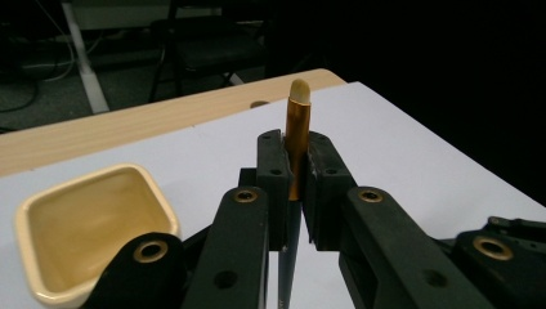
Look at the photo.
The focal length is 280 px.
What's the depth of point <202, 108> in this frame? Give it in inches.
19.0
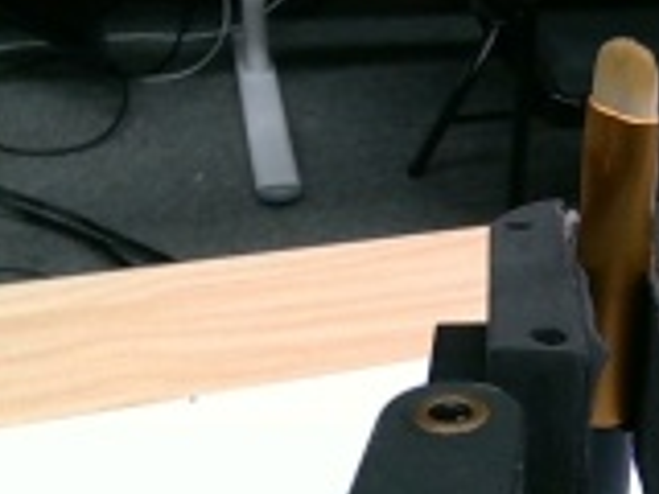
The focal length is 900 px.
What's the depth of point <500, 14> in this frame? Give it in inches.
43.1
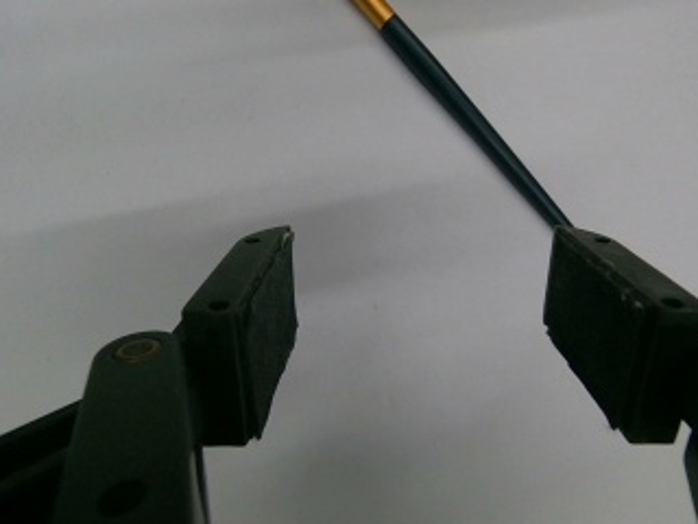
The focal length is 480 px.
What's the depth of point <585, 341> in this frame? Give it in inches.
3.4
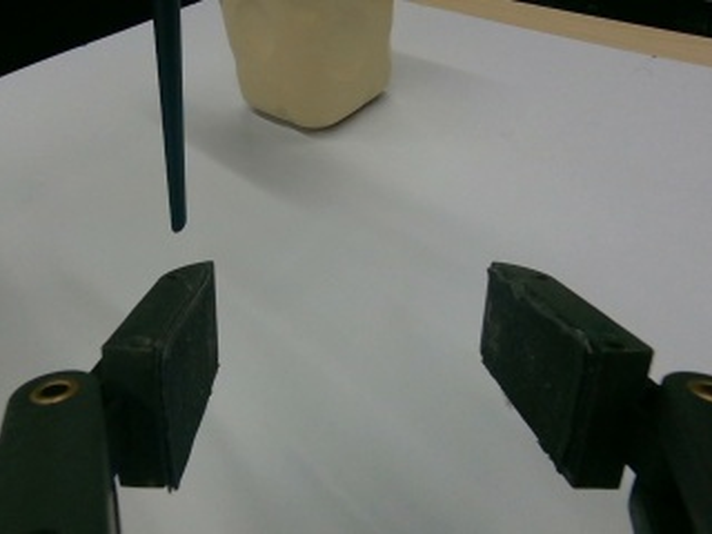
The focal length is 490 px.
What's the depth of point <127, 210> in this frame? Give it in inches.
10.3
